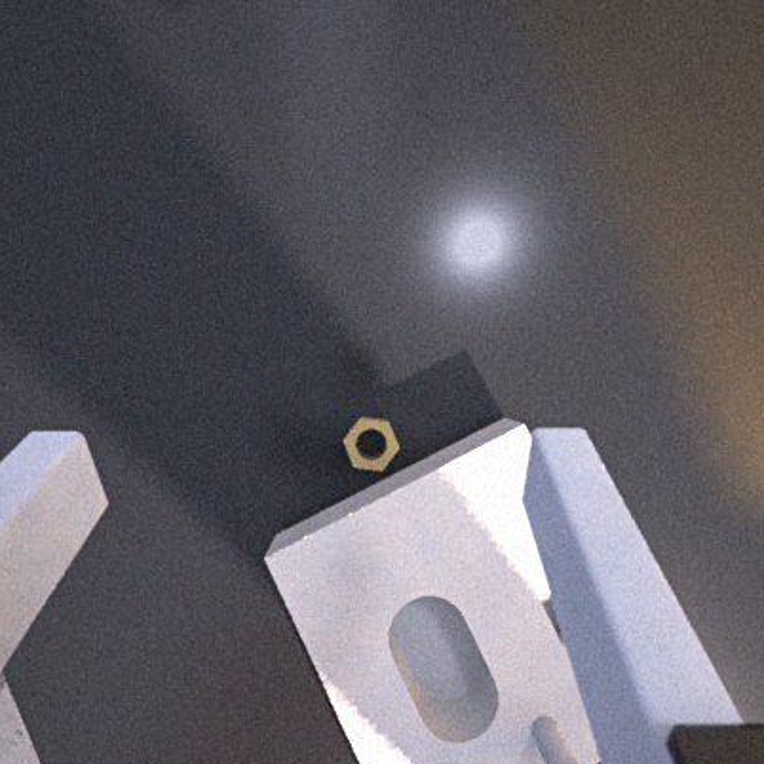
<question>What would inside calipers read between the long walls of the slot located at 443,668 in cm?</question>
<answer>3.8</answer>
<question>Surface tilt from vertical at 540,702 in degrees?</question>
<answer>90</answer>
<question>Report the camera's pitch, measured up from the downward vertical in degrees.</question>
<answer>3</answer>
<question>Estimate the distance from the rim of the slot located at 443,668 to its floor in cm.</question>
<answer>3.1</answer>
